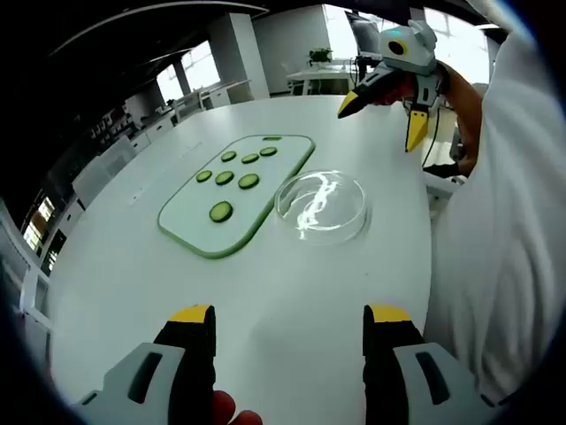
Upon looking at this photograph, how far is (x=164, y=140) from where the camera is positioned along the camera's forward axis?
709mm

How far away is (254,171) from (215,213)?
0.102 m

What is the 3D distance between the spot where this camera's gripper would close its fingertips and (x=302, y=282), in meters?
0.044

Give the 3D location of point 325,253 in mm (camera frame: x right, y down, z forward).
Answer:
(36, 38, 181)

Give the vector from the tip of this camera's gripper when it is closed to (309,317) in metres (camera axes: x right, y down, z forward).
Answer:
(0.019, 0.035, 0.017)

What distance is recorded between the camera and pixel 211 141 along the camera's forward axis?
46.9 centimetres

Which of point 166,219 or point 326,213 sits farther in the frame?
point 166,219

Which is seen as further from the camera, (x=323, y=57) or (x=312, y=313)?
(x=323, y=57)

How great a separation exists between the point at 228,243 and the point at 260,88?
4.534m

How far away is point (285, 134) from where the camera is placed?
392mm

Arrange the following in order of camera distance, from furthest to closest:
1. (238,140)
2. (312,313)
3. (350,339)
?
(238,140) > (312,313) > (350,339)

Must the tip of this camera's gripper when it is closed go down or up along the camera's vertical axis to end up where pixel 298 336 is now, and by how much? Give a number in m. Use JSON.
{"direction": "down", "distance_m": 0.049}

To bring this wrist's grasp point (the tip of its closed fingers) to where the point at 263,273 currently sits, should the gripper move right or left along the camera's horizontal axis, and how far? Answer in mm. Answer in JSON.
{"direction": "left", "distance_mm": 24}

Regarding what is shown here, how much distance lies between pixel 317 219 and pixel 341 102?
532 millimetres

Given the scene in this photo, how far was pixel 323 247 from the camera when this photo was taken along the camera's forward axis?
18.6cm

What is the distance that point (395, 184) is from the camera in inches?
9.02

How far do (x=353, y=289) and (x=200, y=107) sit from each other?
2.903 meters

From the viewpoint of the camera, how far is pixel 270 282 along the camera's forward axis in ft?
0.559

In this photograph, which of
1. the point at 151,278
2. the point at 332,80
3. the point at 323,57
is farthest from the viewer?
the point at 323,57

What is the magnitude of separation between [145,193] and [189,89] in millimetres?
6141

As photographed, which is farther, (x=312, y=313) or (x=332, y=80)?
(x=332, y=80)

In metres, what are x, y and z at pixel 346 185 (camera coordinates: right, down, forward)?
(0.077, -0.041, 0.243)

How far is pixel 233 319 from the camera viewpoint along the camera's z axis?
5.85 inches

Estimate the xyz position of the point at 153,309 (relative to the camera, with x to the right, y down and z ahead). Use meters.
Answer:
(-0.163, 0.112, 0.159)

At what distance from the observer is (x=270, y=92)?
4129 mm

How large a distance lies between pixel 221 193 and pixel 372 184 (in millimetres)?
221

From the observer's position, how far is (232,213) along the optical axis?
0.775ft
